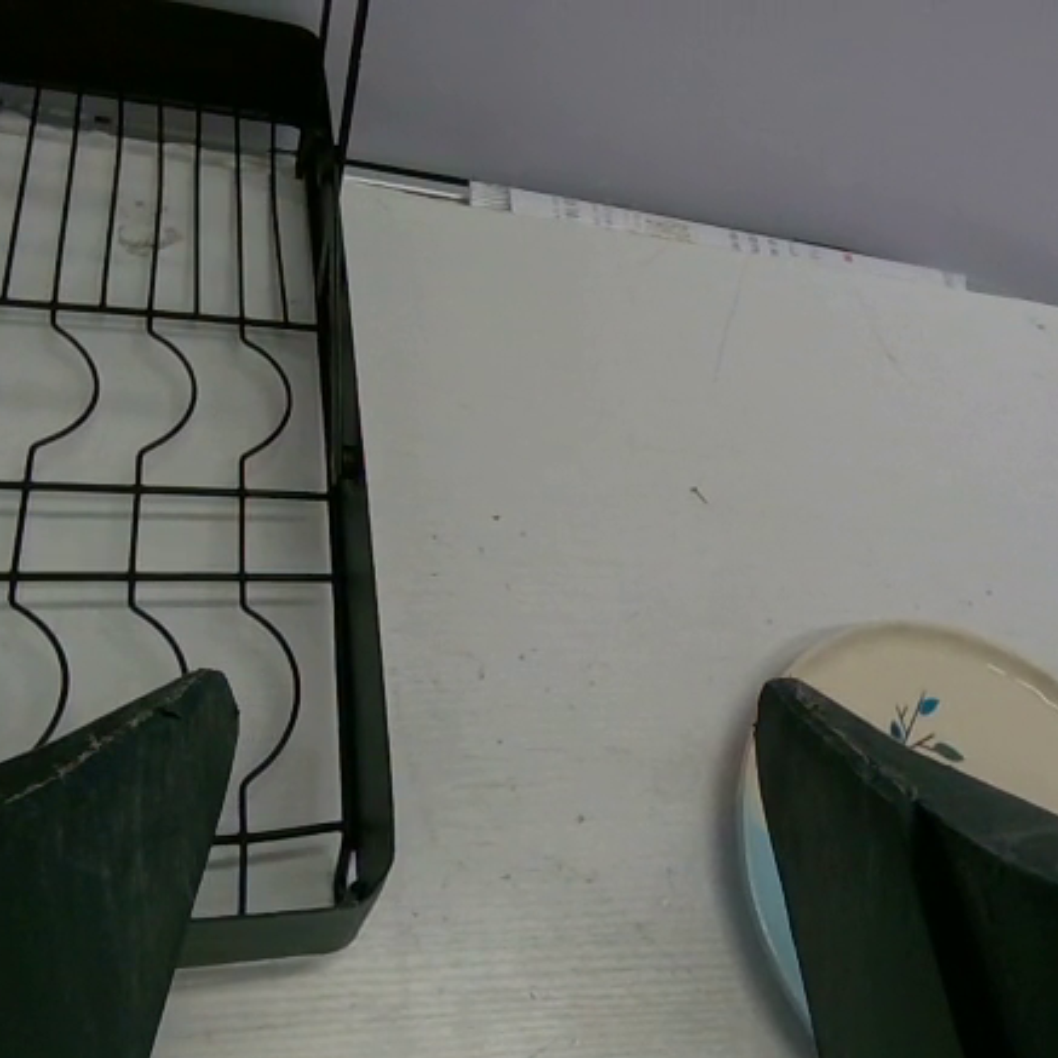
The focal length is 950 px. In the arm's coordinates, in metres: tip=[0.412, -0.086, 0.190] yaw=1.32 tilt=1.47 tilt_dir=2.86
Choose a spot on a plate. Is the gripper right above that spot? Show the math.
Plate: pixel (947, 691)
Where the gripper would land: (368, 892)
Error right in the image ≈ 0.243 m
Error up in the image ≈ 0.118 m
Image right, in the arm's axes = (cos(yaw), sin(yaw)) = (cos(1.32), sin(1.32)) = (0.248, 0.969)
Image up, in the arm's axes = (-sin(yaw), cos(yaw)) = (-0.969, 0.248)
Move = error right * image right + error up * image up = 0.243 * (0.248, 0.969) + 0.118 * (-0.969, 0.248) = (-0.054, 0.265) m
New position = tip + move = (0.412, -0.086) + (-0.054, 0.265) = (0.358, 0.179) m
Length of the move = sqrt((-0.054)^2 + 0.265^2) = 0.270 m
Lined up (within 0.02 m)? 0.270 >= 0.02, so no
